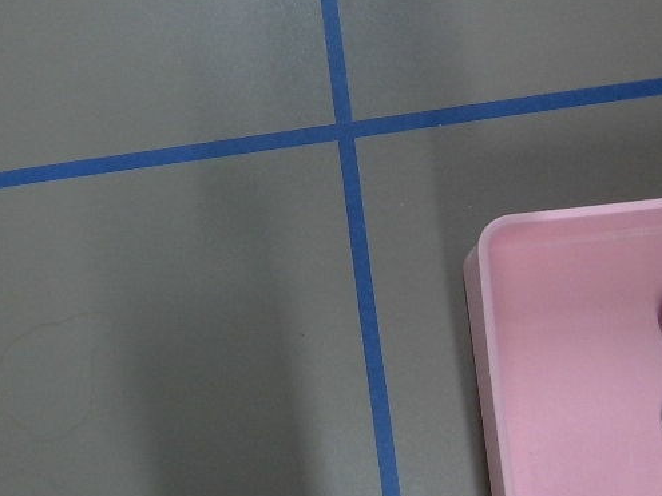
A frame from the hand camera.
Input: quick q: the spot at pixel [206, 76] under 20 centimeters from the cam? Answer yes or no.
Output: no
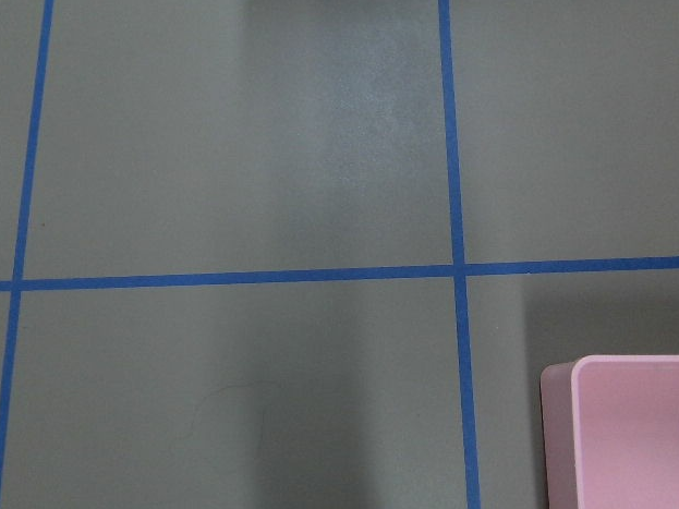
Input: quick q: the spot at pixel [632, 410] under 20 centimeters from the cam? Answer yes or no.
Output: no
